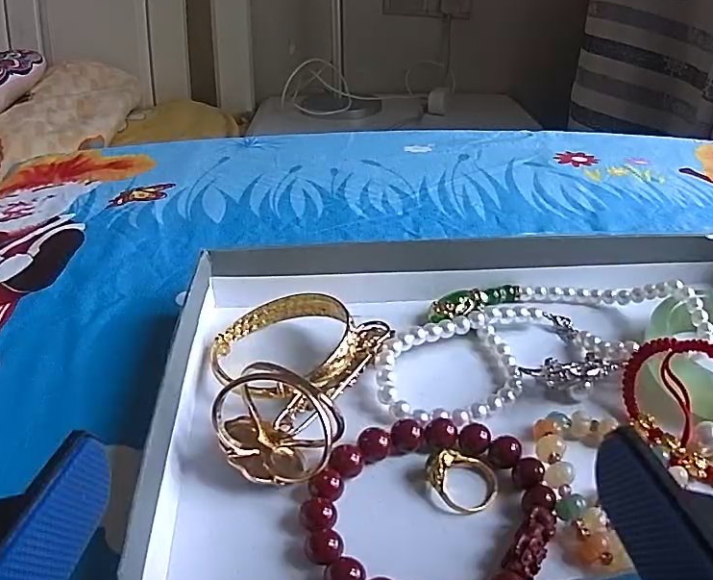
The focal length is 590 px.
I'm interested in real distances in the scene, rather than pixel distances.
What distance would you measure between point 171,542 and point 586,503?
134 mm

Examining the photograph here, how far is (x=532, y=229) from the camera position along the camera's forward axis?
13.42 inches

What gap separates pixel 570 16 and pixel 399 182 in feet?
3.03

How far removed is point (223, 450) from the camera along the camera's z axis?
0.599ft

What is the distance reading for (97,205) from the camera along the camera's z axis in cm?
37.4

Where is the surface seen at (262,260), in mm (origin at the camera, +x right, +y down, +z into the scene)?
(-42, -13, 265)

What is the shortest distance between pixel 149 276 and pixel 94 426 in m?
0.11

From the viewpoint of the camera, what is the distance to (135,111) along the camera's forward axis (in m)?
1.03

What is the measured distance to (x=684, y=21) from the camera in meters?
0.74

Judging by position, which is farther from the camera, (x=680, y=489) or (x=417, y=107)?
(x=417, y=107)

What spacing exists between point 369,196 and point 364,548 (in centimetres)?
25.2

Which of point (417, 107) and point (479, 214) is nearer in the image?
point (479, 214)

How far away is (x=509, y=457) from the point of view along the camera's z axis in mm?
188

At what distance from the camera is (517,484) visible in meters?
0.18

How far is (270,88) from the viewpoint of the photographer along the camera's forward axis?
111.8cm

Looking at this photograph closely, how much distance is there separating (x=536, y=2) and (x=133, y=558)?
3.926ft

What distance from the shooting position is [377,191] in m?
0.39

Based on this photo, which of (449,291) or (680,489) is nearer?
(680,489)

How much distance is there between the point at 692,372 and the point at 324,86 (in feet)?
3.27

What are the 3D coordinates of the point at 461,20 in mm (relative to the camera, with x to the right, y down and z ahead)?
(208, -527, 1069)

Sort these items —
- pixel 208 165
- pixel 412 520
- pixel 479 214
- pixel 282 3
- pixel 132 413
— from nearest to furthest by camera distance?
pixel 412 520 < pixel 132 413 < pixel 479 214 < pixel 208 165 < pixel 282 3

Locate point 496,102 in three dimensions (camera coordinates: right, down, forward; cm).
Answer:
(27.2, -36.2, 109.0)

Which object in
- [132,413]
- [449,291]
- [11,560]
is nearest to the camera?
[11,560]
